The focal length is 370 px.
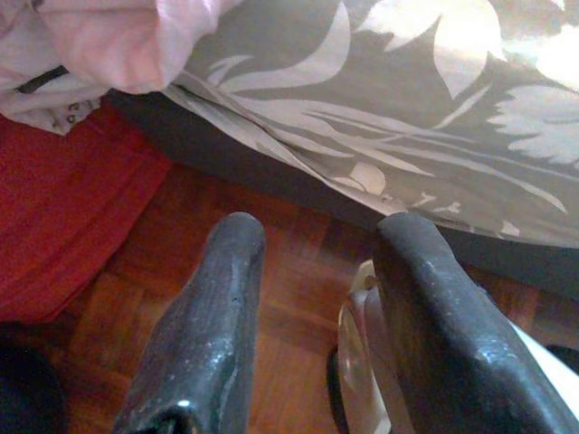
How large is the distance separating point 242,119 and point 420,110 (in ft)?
0.484

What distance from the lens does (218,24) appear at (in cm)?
18.7

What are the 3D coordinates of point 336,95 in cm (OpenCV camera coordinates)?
(2.6, -7.0, 20.8)

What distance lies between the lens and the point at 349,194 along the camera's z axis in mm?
321

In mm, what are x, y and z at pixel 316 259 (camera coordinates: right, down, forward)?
(37, 65, 543)

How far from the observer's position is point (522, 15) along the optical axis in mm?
146

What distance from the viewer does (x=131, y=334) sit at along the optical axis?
0.523 metres

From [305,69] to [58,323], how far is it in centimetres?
53.5

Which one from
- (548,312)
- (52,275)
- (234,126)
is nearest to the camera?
(234,126)

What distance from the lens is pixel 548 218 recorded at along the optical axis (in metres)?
0.244

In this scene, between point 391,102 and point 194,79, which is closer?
point 391,102

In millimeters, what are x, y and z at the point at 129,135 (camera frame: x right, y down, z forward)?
(-208, -105, 465)

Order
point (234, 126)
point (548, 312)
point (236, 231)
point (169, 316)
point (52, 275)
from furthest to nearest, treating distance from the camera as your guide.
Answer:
point (548, 312)
point (52, 275)
point (234, 126)
point (236, 231)
point (169, 316)

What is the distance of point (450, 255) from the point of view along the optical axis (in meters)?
0.075

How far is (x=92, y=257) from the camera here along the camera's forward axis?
1.606ft

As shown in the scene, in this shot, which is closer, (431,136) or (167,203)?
(431,136)

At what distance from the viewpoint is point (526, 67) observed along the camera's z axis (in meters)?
0.154

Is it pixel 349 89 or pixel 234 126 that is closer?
pixel 349 89

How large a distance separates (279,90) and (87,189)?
12.27 inches

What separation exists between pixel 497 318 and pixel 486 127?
0.158m

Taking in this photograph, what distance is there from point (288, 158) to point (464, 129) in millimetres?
147

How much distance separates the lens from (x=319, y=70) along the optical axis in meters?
0.194

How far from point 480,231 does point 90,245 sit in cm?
45.5
